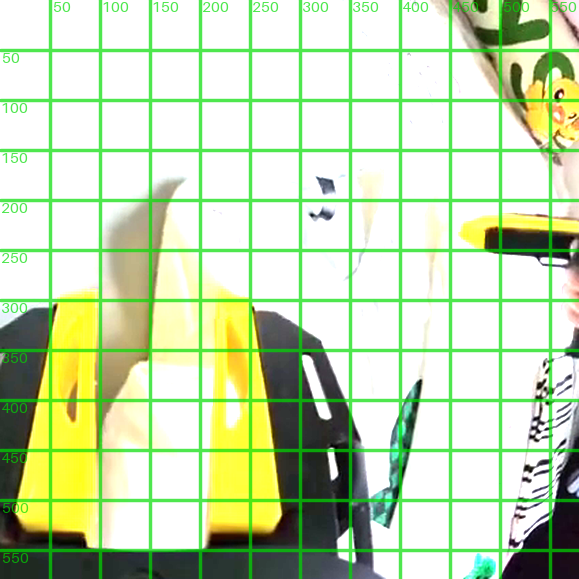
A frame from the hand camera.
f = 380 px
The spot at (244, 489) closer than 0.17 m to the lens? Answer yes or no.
Yes.
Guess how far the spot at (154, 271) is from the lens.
Depth: 0.196 m.
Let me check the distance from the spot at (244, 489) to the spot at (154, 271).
They're about 0.152 m apart.
